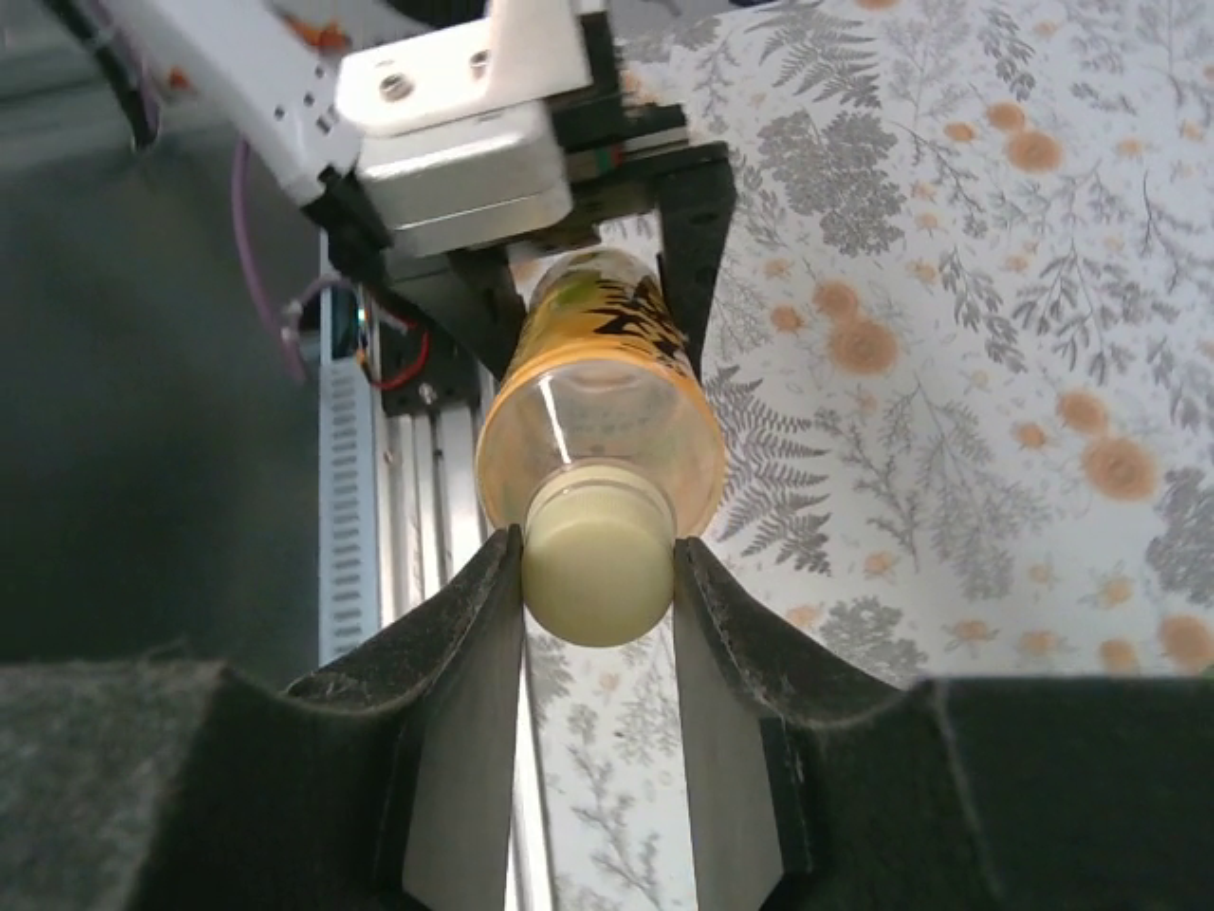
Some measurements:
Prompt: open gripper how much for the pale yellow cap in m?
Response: 0.028 m.

